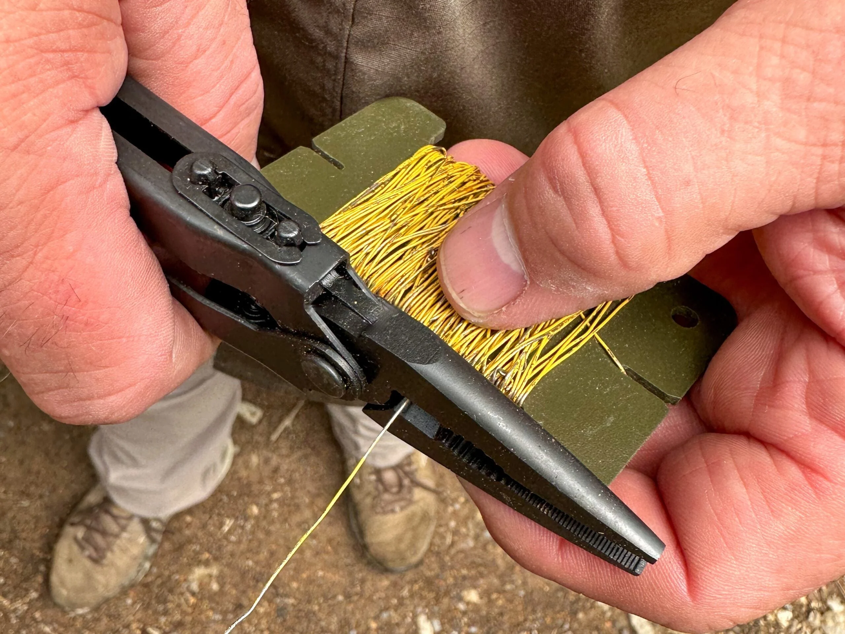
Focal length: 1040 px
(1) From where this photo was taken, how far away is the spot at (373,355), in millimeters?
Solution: 675
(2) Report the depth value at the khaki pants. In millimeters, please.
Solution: 1129
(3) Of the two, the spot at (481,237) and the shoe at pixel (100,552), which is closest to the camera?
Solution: spot at (481,237)
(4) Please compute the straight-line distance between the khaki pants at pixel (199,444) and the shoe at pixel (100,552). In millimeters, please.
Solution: 166
